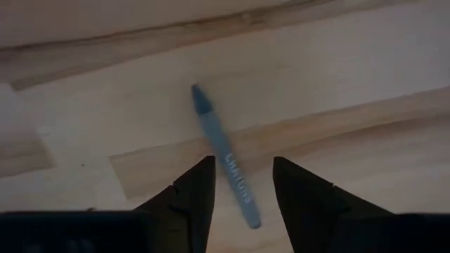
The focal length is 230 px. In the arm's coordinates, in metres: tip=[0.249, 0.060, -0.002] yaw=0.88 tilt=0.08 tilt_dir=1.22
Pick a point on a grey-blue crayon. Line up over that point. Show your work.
Grey-blue crayon: pixel (223, 156)
Going straight down, the gripper lands at: (243, 156)
Error right in the image ≈ -0.010 m
Error up in the image ≈ 0.001 m
Image right, in the arm's axes = (cos(yaw), sin(yaw)) = (cos(0.88), sin(0.88)) = (0.637, 0.771)
Image up, in the arm's axes = (-sin(yaw), cos(yaw)) = (-0.771, 0.637)
Move = error right · image right + error up · image up = -0.010 · (0.637, 0.771) + 0.001 · (-0.771, 0.637) = (-0.007, -0.007) m
New position = tip + move = (0.249, 0.060) + (-0.007, -0.007) = (0.242, 0.053) m
Length of the move = √((-0.007)² + (-0.007)²) = 0.010 m
Already lined up (within 0.02 m)? 0.010 < 0.02, so yes
